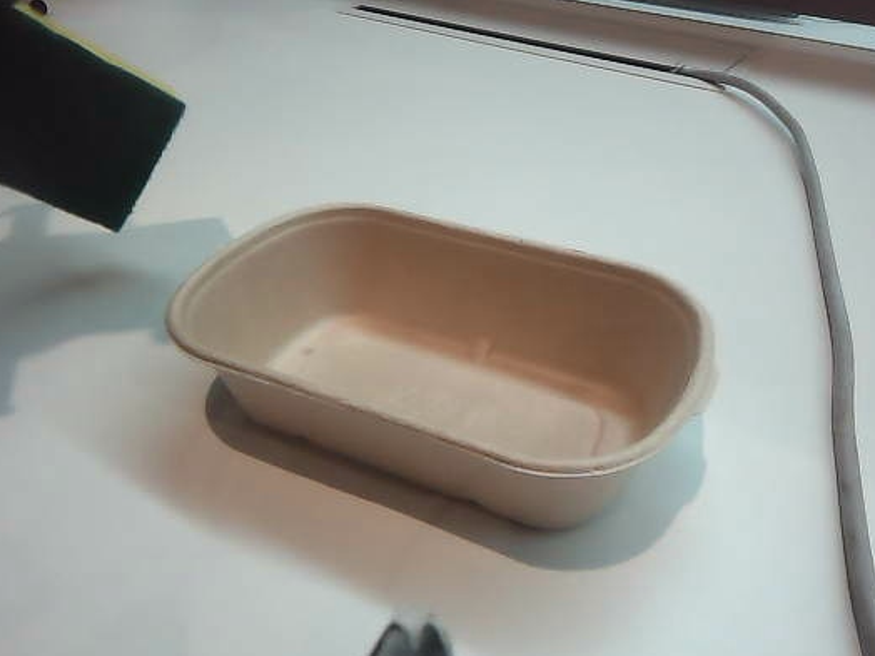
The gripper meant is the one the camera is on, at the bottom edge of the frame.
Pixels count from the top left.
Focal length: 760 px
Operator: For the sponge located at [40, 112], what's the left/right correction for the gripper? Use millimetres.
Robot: From here, 140 millimetres left.
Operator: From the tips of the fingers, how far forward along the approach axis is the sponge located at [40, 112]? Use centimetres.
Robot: The sponge located at [40, 112] is 19 centimetres ahead.
